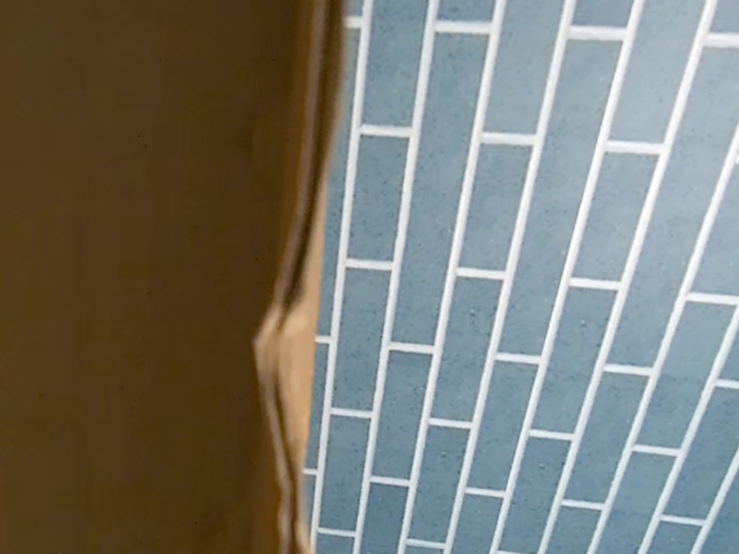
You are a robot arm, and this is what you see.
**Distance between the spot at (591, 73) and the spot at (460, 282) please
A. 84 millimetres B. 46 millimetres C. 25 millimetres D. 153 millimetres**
D

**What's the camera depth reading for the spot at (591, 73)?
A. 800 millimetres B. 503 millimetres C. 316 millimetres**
B

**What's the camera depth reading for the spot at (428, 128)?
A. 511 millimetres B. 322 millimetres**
A

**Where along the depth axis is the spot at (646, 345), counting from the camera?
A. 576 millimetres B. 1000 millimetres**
A

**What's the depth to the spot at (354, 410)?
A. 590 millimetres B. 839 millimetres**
A

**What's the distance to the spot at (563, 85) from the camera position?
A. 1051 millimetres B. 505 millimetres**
B

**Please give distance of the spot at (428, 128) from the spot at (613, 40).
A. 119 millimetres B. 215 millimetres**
A

